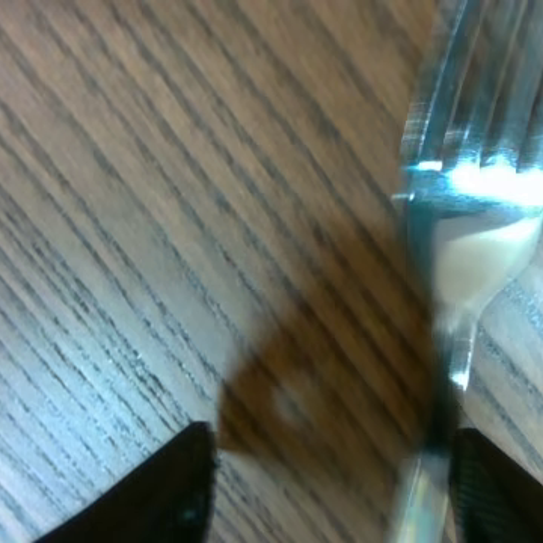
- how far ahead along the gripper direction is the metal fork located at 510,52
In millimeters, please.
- Something like 22 millimeters.
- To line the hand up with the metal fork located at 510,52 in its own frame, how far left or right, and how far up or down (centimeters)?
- Move 3.1 centimeters to the right and 6.9 centimeters up.
